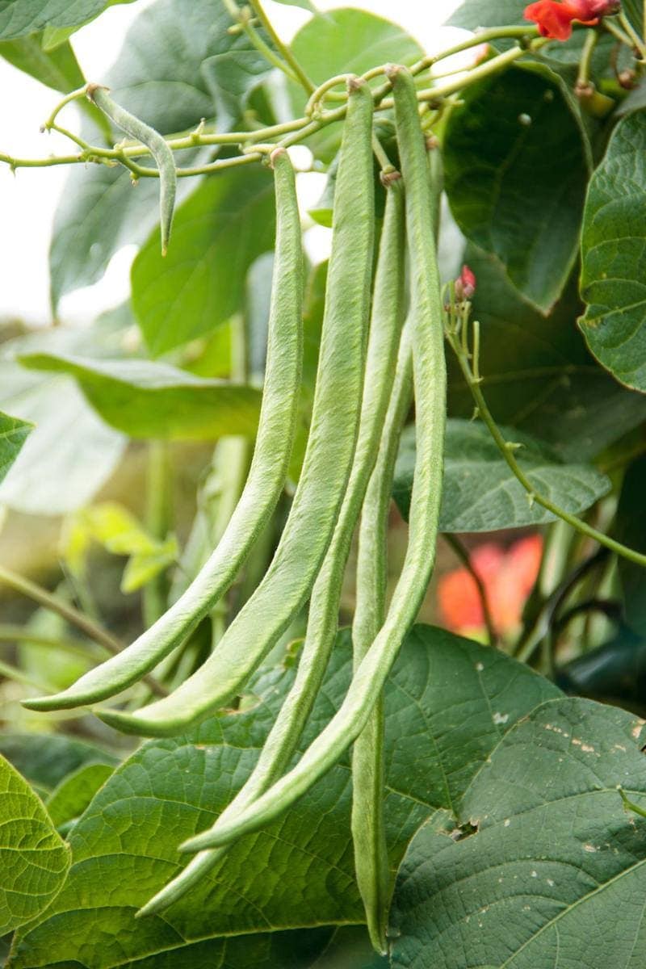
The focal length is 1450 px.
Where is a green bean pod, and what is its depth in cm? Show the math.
Pixel: (423, 485)
Endpoints: (266, 823), (412, 78)
Apparent size = sqrt((412 - 266)^2 + (823 - 78)^2) = 759 px
Physical size ≈ 20.4 cm
Distance = focal length * physical size / apparent size = 1450 * 20.4 / 759 = 39.0 cm
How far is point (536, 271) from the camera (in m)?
0.54
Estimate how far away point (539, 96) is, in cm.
52.9
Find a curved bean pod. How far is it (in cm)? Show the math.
Pixel: (369, 628)
Endpoints: (375, 948), (433, 151)
Apparent size = sqrt((433 - 375)^2 + (948 - 151)^2) = 799 px
Physical size ≈ 22.8 cm
Distance = focal length * physical size / apparent size = 1450 * 22.8 / 799 = 41.4 cm
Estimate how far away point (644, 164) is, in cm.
47.3
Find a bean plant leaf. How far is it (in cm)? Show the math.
Pixel: (519, 180)
Endpoints: (500, 77), (543, 312)
Apparent size = sqrt((543 - 500)^2 + (312 - 77)^2) = 239 px
Physical size ≈ 8.8 cm
Distance = focal length * physical size / apparent size = 1450 * 8.8 / 239 = 53.4 cm
